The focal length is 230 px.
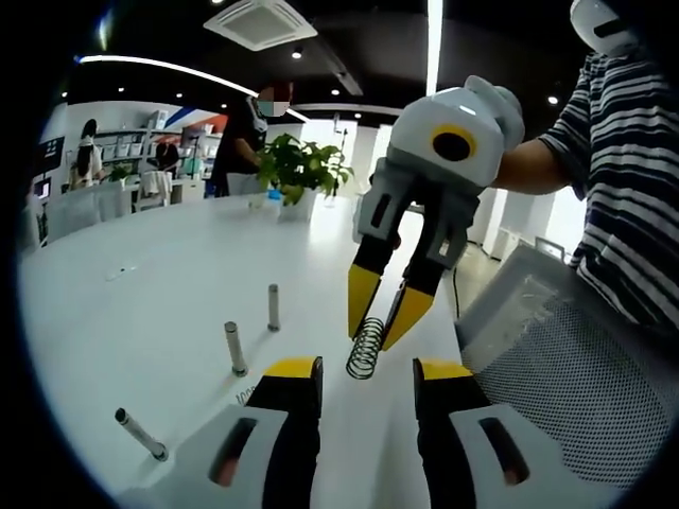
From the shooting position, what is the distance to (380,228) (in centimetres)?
14.6

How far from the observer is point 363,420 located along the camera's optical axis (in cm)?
15.8

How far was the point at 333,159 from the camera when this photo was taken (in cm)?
72.6

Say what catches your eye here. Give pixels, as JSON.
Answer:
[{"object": "striped shirt", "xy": [626, 191]}]

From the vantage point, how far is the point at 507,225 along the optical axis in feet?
11.245

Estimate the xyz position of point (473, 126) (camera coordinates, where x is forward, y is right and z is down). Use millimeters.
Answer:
(95, 62, -74)

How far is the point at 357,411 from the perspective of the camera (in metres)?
0.166

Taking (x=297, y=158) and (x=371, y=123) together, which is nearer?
(x=297, y=158)

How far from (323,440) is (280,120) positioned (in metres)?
5.362

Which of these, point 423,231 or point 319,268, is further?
point 319,268

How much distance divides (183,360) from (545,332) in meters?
0.391

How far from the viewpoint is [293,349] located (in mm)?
226

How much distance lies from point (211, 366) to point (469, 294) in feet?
7.489

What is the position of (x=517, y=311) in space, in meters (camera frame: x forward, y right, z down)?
(0.241, 0.208, 0.065)

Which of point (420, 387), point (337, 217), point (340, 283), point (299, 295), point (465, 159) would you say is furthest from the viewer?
point (337, 217)

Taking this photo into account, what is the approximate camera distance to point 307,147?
0.696 metres

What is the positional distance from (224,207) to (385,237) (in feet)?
3.232

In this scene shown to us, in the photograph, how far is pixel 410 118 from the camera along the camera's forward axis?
108 mm
